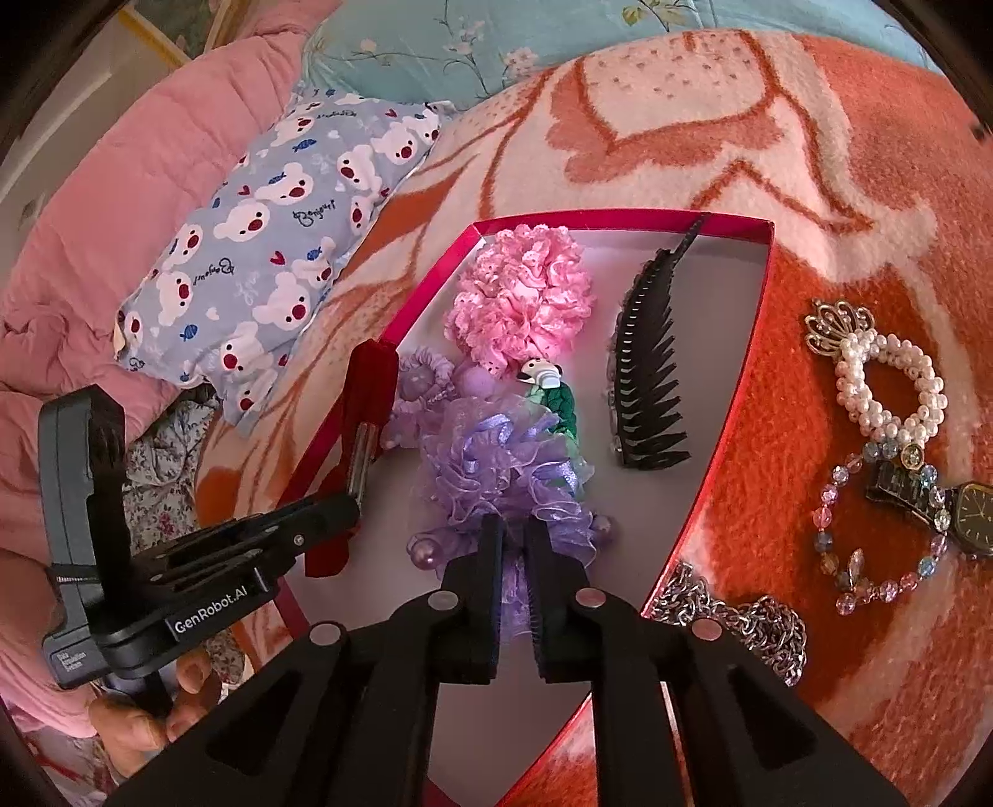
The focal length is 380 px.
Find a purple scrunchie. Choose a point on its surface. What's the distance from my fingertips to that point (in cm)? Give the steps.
Where the fingertips would meet: pixel (507, 531), depth ≈ 12.9 cm
Purple scrunchie: pixel (488, 455), depth ≈ 13.3 cm
Forward = object depth − fingertip depth = 13.3 − 12.9 = 0.4 cm
Right of the fingertips ≈ -0.7 cm
Down from the fingertips ≈ -2.6 cm
Distance = √(forward² + right² + down²) = √(0.4² + (-0.7)² + (-2.6)²) = 2.7 cm
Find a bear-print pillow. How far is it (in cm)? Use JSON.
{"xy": [222, 309], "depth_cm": 34.7}
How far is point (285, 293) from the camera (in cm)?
38.6
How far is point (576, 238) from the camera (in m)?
0.217
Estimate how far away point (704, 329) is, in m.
0.153
